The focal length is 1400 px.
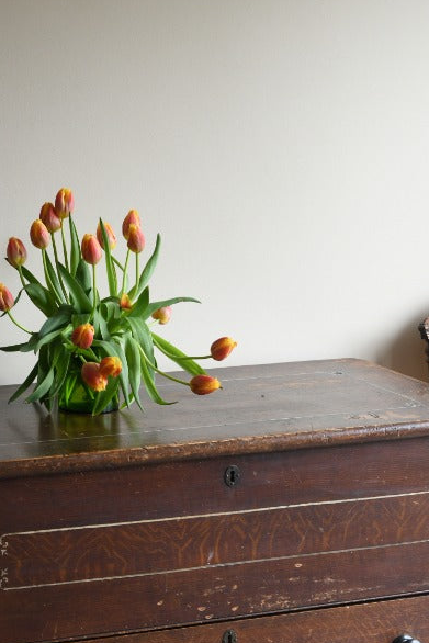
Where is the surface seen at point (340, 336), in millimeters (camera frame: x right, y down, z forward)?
(301, 36, 3353)

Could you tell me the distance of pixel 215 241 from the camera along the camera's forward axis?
10.5ft

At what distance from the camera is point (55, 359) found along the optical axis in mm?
2675

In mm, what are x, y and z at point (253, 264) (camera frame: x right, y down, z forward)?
(91, -130, 3239)

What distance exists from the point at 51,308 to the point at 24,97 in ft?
1.68

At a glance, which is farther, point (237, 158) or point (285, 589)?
point (237, 158)

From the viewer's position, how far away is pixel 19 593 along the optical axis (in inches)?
98.2

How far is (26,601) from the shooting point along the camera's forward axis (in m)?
2.50

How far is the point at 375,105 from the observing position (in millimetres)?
3316

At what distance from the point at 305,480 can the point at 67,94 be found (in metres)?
1.00

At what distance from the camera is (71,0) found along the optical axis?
9.90 feet

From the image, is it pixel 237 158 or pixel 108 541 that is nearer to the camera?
pixel 108 541

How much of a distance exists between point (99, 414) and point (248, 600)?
18.3 inches

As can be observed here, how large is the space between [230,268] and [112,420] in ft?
2.10

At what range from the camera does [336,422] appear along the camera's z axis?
8.88ft

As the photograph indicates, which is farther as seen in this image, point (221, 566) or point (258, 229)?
point (258, 229)

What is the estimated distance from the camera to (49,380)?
2.67m

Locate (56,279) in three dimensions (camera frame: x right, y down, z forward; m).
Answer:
(-0.32, -0.09, 2.85)

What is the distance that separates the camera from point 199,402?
2863 millimetres

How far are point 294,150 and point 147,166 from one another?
0.36m

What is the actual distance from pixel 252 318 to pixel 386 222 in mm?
409
